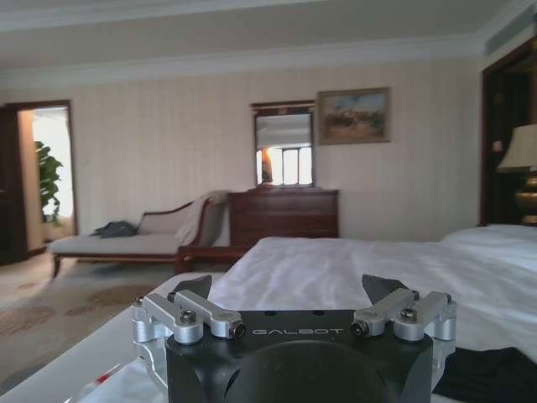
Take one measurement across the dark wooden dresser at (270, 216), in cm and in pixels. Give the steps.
True size ≈ 111.5 cm
Edge pixels: (230, 218), (337, 215)
Apparent size = √((337 − 230)² + (218 − 215)²) = 107 px
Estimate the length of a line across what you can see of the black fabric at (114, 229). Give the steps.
True size ≈ 47.9 cm
Edge pixels: (95, 230), (136, 228)
Apparent size = √((136 − 95)² + (230 − 228)²) = 41 px
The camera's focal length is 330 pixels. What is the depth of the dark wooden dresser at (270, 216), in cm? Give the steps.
Depth = focal length × true size ÷ apparent size = 330 × 111.5 ÷ 107 = 343.9 cm
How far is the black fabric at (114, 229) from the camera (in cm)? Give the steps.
Depth = focal length × true size ÷ apparent size = 330 × 47.9 ÷ 41 = 385.5 cm
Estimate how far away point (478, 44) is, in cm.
347.9
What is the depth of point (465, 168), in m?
3.605
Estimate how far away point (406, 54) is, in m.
3.598
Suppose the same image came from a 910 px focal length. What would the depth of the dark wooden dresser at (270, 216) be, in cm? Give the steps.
Depth = focal length × true size ÷ apparent size = 910 × 111.5 ÷ 107 = 948.3 cm
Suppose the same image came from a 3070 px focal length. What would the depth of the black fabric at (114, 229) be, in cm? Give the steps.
Depth = focal length × true size ÷ apparent size = 3070 × 47.9 ÷ 41 = 3586.7 cm
